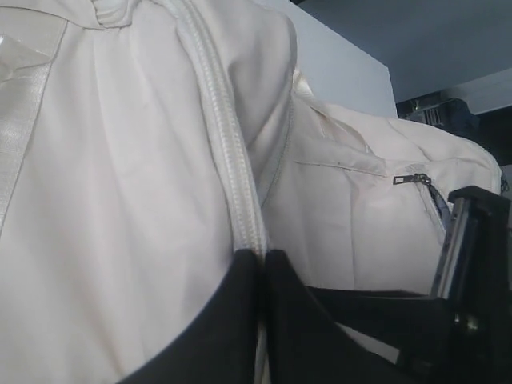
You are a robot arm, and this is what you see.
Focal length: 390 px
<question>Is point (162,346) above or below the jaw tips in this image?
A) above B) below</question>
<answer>B) below</answer>
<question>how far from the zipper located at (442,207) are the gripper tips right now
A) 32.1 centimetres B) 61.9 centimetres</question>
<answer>A) 32.1 centimetres</answer>
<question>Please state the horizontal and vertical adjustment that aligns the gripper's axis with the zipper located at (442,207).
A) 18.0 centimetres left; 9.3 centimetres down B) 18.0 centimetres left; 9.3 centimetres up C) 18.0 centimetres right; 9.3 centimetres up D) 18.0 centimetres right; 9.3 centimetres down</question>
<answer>D) 18.0 centimetres right; 9.3 centimetres down</answer>
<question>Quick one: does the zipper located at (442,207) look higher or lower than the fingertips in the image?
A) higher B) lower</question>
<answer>A) higher</answer>
